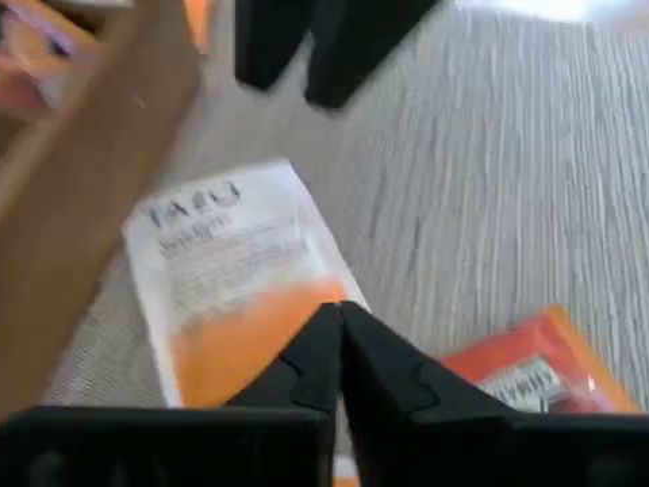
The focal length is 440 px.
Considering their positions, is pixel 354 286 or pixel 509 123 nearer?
pixel 354 286

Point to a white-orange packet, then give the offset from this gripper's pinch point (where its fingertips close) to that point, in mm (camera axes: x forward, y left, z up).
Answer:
(229, 271), offset (34, 34, 11)

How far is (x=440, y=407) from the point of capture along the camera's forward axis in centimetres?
6.0

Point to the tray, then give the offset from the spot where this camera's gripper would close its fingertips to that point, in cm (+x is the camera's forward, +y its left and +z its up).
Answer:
(33,257), offset (-0.4, 7.6, 1.7)

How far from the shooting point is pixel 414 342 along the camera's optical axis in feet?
0.446

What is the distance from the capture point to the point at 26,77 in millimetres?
143

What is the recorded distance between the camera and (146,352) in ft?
0.418

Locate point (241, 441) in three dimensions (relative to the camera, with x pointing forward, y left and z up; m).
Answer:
(0.035, 0.007, -0.016)

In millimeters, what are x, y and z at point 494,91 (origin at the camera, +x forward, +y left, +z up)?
(204, -76, 69)

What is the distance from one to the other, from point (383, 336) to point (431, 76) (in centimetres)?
15.9

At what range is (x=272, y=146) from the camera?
0.576 feet

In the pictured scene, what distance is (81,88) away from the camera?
0.115 metres

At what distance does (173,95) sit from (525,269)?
0.144 m

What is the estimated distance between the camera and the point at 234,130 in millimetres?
179

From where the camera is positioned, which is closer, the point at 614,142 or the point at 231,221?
the point at 231,221

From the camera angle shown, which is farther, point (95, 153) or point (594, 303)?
point (594, 303)

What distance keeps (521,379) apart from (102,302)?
0.426 ft

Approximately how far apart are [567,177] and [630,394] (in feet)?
0.275

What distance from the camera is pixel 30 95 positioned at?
0.464 ft
